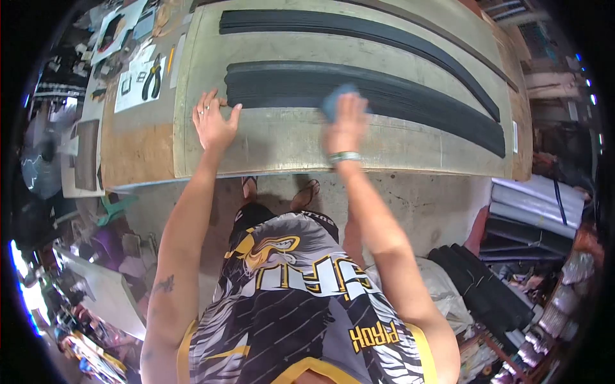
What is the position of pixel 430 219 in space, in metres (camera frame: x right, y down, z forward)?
(1.125, 0.187, 1.590)

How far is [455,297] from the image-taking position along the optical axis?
979 mm

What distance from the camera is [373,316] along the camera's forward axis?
198 mm

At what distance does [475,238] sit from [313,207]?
2.052 m

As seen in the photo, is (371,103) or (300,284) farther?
(371,103)

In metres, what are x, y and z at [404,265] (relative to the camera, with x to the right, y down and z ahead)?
(0.159, 0.110, 0.290)

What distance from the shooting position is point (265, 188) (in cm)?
127.6

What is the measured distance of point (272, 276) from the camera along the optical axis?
0.797 feet

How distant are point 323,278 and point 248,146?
13.70 inches

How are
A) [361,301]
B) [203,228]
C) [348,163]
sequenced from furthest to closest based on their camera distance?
[348,163] → [203,228] → [361,301]

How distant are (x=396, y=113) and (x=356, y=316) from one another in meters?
0.508

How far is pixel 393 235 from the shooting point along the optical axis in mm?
352

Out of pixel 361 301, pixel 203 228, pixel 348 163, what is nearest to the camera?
pixel 361 301

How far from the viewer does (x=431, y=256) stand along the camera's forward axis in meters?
1.718

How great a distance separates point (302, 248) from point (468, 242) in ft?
7.745

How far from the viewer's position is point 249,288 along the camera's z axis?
0.751ft

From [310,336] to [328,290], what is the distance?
0.271 ft

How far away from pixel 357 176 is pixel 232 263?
325 mm

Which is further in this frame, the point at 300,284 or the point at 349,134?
the point at 349,134

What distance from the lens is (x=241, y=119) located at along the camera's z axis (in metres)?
0.434

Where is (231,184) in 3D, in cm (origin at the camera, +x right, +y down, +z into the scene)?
(-50.9, -9.8, 121.4)

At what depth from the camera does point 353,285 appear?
0.808ft

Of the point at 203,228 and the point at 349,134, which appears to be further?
the point at 349,134
